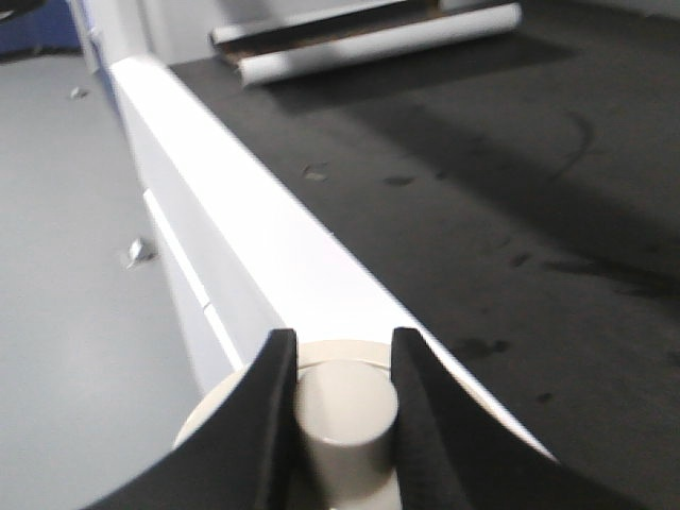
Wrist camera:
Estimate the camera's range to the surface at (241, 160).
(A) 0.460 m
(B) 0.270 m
A
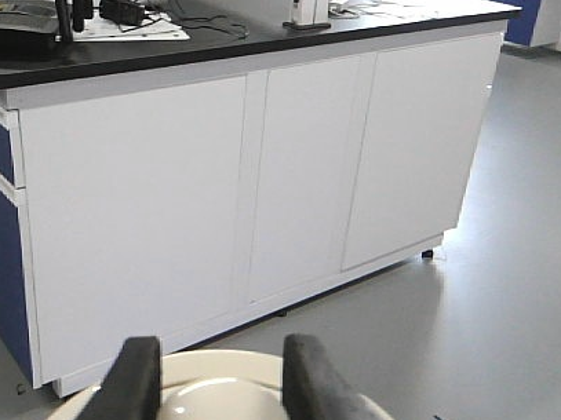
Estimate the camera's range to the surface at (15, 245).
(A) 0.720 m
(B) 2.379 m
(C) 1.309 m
C
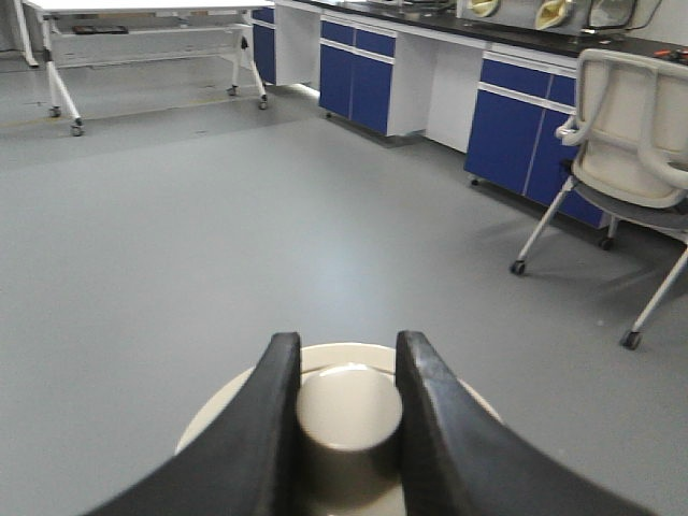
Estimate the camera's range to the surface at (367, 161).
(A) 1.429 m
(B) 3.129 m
B
